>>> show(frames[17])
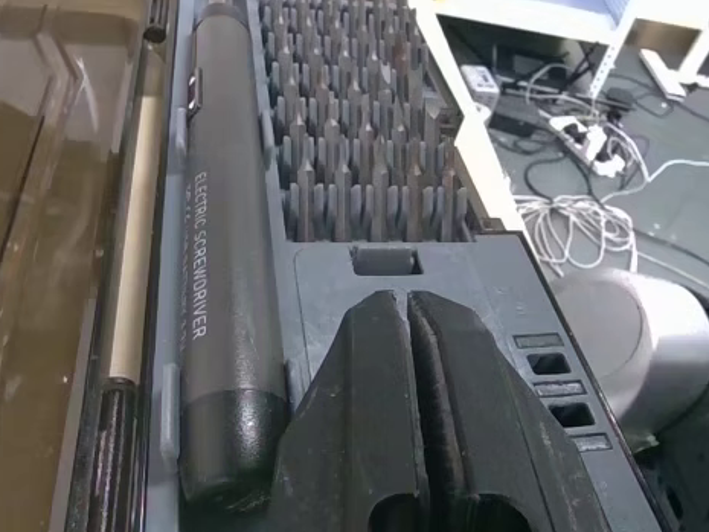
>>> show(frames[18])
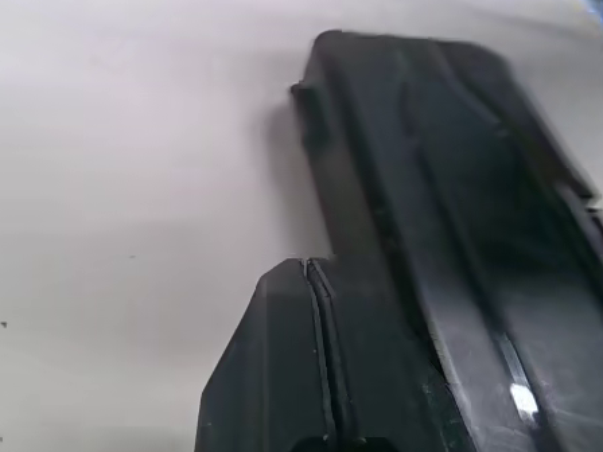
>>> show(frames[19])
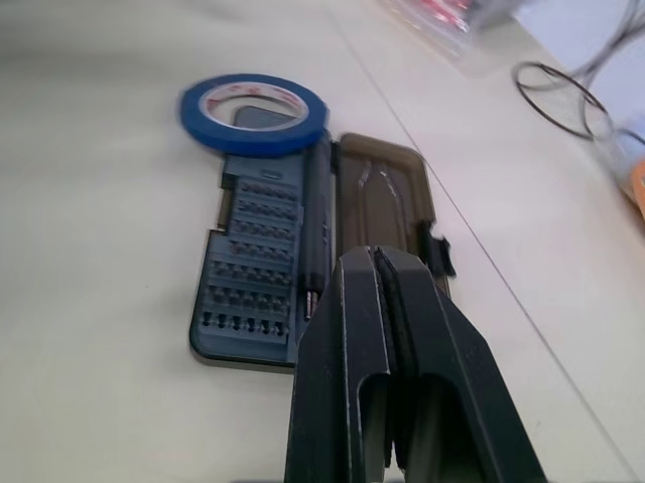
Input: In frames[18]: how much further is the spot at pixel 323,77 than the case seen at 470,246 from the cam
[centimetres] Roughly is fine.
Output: 3 centimetres.
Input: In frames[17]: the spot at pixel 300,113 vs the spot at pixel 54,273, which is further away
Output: The spot at pixel 300,113.
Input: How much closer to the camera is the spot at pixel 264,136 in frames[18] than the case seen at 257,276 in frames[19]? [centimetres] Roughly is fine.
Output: 6 centimetres.
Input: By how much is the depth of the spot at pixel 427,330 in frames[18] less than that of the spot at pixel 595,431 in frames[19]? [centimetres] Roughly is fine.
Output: 15 centimetres.
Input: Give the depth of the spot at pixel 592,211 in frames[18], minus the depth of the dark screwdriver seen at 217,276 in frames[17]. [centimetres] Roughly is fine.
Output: 6 centimetres.
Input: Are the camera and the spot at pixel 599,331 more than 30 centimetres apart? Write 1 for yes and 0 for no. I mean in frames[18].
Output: 0
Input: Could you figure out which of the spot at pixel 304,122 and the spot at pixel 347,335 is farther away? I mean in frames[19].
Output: The spot at pixel 304,122.
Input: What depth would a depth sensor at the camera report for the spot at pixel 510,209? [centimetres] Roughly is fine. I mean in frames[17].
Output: 17 centimetres.
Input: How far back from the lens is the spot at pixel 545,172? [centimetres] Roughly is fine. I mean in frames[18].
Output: 16 centimetres.
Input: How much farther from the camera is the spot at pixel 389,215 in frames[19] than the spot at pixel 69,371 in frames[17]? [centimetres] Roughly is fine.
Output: 20 centimetres.
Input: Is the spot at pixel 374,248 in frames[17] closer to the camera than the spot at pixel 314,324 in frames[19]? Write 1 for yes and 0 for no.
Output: 0
